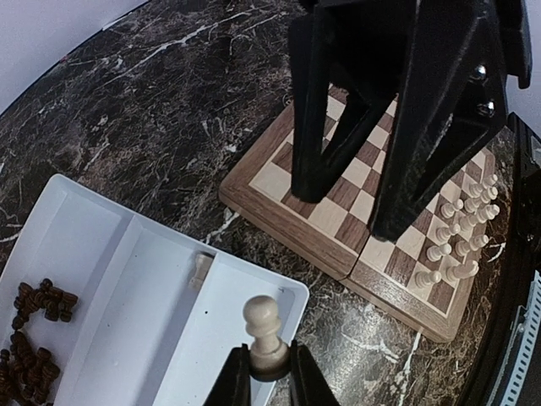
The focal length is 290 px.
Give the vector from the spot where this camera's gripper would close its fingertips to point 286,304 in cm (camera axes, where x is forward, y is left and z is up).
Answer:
(15.9, -1.8, -3.7)

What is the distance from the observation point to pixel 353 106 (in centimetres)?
13.7

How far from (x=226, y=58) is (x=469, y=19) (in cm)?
36.0

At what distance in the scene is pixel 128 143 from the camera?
296 mm

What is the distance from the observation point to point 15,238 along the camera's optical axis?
237mm

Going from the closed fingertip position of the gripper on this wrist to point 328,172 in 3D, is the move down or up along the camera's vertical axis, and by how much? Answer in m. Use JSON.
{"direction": "up", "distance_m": 0.068}

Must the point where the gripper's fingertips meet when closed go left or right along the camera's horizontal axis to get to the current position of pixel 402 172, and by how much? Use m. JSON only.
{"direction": "right", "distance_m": 0.039}

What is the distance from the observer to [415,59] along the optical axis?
0.069 meters

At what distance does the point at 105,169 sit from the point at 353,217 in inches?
10.33

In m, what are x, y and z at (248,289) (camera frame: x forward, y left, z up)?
(0.252, 0.014, -0.077)

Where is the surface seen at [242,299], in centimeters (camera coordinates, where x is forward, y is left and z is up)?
(24.9, 1.9, -8.4)

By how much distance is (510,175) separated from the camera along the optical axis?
363 mm

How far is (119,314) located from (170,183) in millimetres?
138

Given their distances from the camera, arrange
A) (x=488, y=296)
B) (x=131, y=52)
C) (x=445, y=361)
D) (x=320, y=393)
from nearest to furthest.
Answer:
(x=320, y=393) < (x=445, y=361) < (x=488, y=296) < (x=131, y=52)

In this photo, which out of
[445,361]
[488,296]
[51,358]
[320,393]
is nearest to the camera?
[320,393]

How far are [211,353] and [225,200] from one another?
142mm

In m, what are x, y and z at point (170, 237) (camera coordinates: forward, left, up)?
(0.248, 0.083, -0.029)

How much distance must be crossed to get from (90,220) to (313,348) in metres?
0.248

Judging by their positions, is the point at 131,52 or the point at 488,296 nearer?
the point at 488,296

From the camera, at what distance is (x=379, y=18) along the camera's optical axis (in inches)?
3.41

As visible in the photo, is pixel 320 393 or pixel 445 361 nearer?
pixel 320 393

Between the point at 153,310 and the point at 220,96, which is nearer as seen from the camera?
the point at 153,310

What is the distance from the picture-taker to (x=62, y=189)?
0.249 m

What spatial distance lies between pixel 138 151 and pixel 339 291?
254 millimetres

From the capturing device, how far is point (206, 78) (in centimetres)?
34.5

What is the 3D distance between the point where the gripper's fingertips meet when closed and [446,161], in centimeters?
9.6

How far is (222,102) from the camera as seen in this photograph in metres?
0.332
